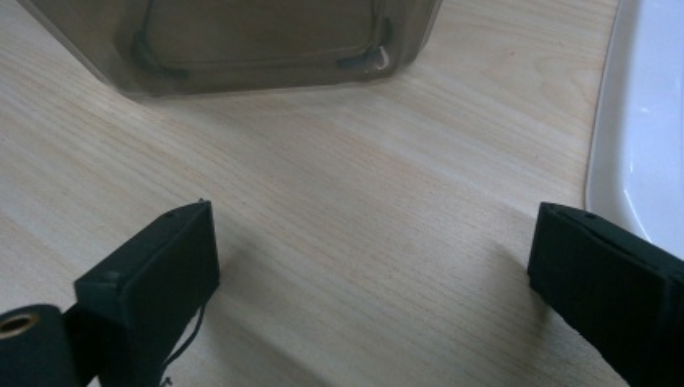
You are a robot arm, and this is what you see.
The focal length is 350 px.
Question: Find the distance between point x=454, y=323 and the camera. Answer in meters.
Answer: Maybe 0.095m.

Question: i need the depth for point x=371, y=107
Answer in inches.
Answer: Roughly 5.1in.

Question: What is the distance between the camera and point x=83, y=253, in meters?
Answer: 0.103m, roughly.

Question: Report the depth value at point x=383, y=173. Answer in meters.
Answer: Maybe 0.117m.

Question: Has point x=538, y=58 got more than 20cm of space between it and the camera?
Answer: no

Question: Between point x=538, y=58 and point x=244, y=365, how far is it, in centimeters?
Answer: I'd say 15.3cm.

